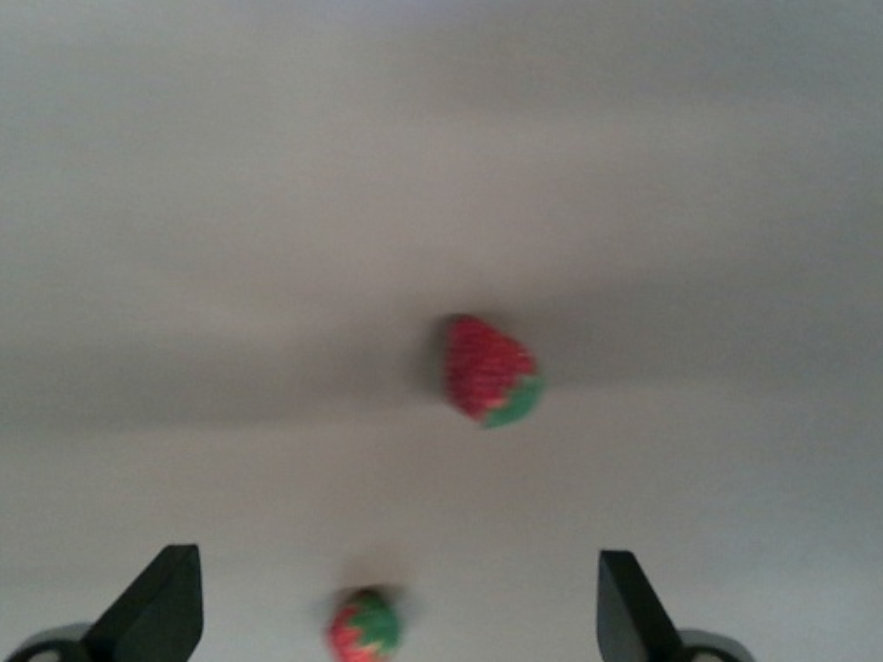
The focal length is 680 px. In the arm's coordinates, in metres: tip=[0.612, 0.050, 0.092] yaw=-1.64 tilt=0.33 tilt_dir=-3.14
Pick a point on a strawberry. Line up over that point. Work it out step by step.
Strawberry: pixel (493, 382)
Going straight down, the gripper lands at: (411, 365)
Error right in the image ~ 0.028 m
Error up in the image ~ 0.005 m (measured in the arm's xy plane; from this camera angle, the point appears below the landing spot)
Image right, in the arm's axes = (cos(yaw), sin(yaw)) = (cos(-1.64), sin(-1.64)) = (-0.069, -0.998)
Image up, in the arm's axes = (-sin(yaw), cos(yaw)) = (0.998, -0.069)
Move = error right * image right + error up * image up = 0.028 * (-0.069, -0.998) + 0.005 * (0.998, -0.069) = (0.003, -0.028) m
Goal = tip + move = (0.612, 0.050) + (0.003, -0.028) = (0.615, 0.022) m
Length of the move = sqrt(0.003**2 + (-0.028)**2) = 0.028 m
Lined up to begin with (within 0.02 m)? 0.028 >= 0.02, so no
